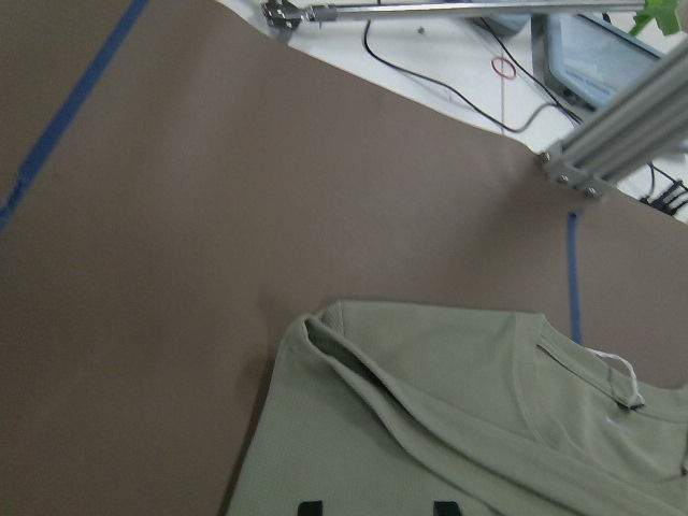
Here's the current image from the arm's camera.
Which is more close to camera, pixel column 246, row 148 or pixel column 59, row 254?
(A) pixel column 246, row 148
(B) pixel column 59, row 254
B
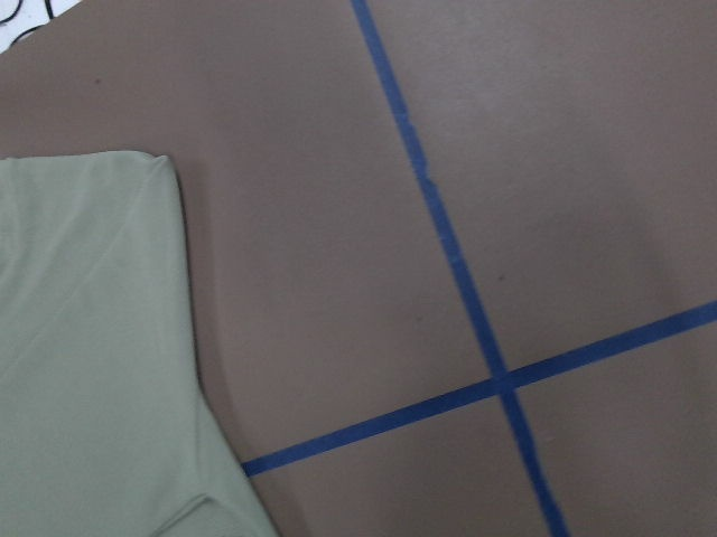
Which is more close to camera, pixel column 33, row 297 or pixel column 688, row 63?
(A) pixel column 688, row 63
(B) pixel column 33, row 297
A
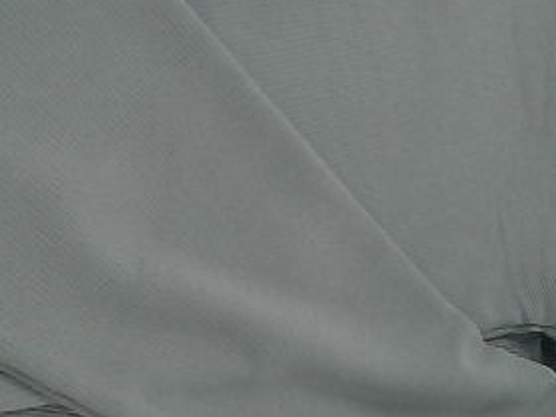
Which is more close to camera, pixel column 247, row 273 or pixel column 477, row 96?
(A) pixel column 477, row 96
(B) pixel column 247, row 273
B
